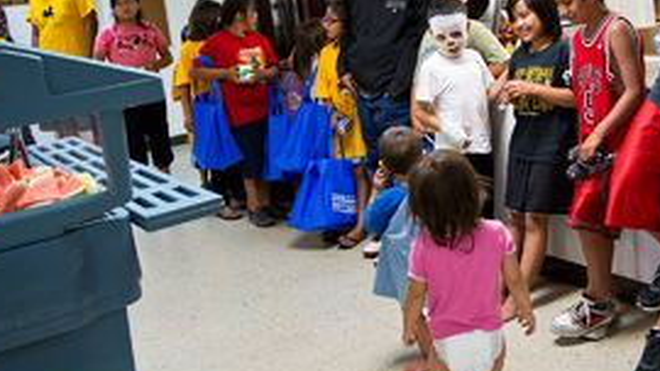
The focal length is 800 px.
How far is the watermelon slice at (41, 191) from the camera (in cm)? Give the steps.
Edge pixels: (16, 201), (59, 187)
Actual span ~ 9.0 cm
Span in pixels = sqrt((59 - 16)**2 + (201 - 187)**2) = 45 px
Depth = focal length * actual span / span in pixels = 800 * 9.0 / 45 = 160.0 cm
